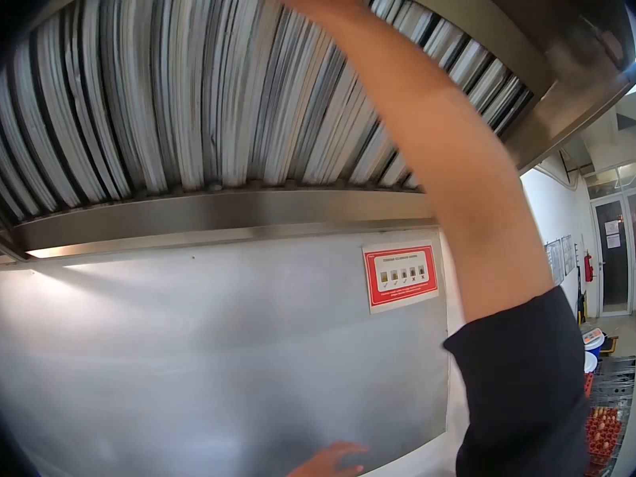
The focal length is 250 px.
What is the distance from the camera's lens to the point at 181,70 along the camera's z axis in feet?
0.909

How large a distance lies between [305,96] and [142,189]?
414 mm

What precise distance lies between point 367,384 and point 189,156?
888mm

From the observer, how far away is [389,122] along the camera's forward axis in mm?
165

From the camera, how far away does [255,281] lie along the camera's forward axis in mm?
640

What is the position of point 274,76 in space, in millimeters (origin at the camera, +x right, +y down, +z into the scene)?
(-79, -277, 347)

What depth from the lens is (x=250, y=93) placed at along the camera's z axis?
0.363m

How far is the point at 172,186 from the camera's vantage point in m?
0.464

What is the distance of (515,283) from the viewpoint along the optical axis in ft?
0.332

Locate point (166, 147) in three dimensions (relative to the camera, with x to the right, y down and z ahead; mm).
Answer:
(-301, -178, 390)

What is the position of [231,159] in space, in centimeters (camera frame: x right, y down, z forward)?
(-18.0, -16.1, 46.2)

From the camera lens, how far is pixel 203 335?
2.009 ft

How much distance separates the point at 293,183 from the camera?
608 mm

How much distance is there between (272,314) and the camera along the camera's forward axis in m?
0.664
